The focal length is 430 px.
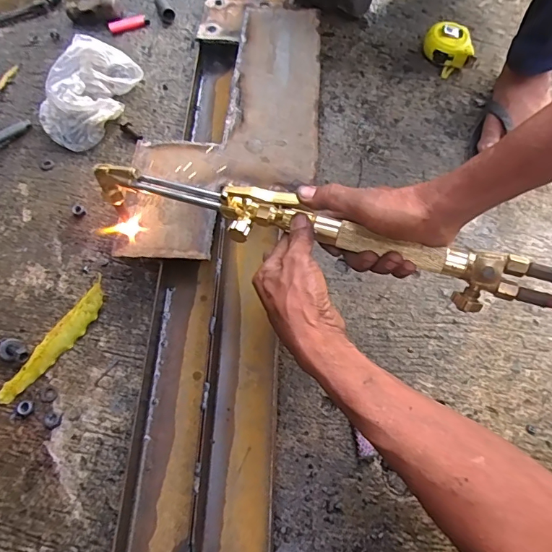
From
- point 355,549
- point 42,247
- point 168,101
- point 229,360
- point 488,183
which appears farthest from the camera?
point 168,101

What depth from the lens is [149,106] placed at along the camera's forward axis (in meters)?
0.72

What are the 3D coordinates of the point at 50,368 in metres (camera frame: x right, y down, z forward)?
(-0.277, 0.113, 0.531)

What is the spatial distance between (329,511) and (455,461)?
0.707ft

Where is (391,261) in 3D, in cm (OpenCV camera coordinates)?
(10.8, -1.3, 40.2)

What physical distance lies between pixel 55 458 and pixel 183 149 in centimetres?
41.9

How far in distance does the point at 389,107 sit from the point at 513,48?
0.18 m

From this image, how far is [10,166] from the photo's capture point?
0.68 metres

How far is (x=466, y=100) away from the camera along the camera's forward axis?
2.337 ft

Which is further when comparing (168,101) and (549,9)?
(168,101)

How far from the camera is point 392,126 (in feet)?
2.25

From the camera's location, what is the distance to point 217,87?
728mm

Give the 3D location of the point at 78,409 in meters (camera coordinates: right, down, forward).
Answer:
(-0.232, 0.157, 0.509)

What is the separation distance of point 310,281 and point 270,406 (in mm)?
202

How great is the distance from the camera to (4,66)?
787 mm

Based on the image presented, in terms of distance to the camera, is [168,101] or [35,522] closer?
[35,522]

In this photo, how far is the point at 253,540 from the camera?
1.431 ft

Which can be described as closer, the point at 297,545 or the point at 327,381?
the point at 327,381

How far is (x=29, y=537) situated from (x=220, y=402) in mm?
237

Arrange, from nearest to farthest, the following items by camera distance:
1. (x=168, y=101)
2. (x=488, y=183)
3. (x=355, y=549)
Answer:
(x=488, y=183) < (x=355, y=549) < (x=168, y=101)

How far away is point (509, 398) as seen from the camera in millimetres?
523

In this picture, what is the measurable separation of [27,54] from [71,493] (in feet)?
2.50

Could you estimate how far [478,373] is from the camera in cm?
53.0
